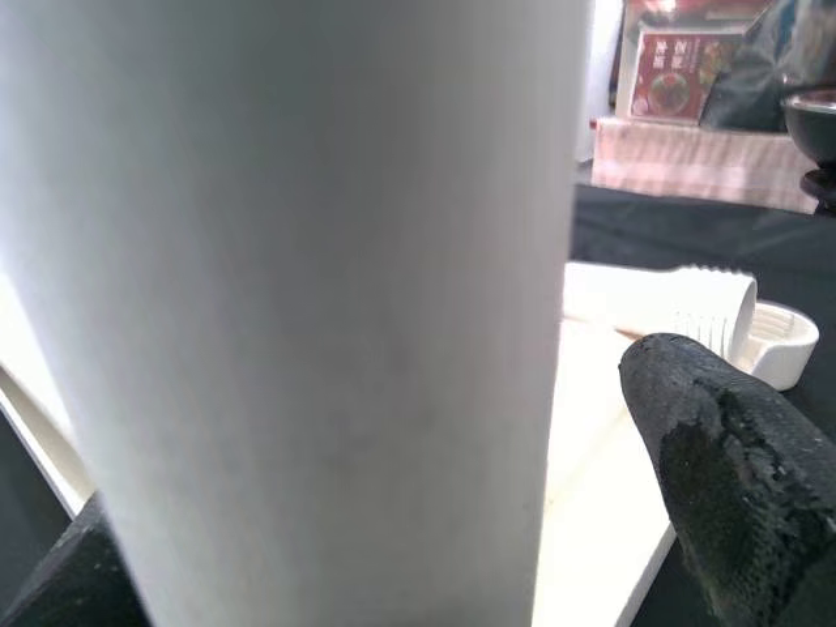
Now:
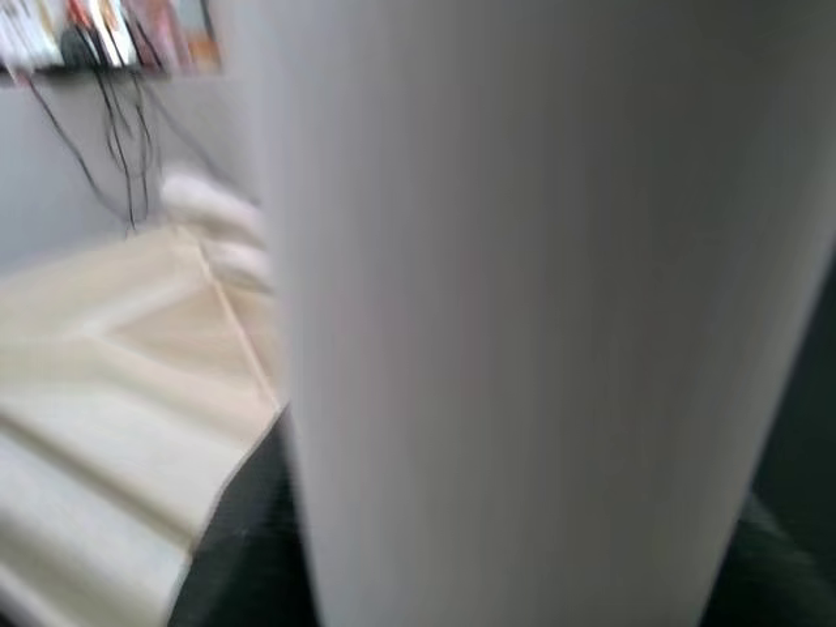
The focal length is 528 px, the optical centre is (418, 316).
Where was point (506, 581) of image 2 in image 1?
out of view
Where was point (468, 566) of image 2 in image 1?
out of view
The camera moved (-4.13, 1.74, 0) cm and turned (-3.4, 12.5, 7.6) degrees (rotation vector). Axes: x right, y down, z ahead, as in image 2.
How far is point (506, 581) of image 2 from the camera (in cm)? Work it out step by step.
In image 1: out of view, so can't triangulate
Depth ~ 6.1 cm
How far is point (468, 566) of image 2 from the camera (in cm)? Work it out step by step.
In image 1: out of view, so can't triangulate
Depth ~ 6.1 cm
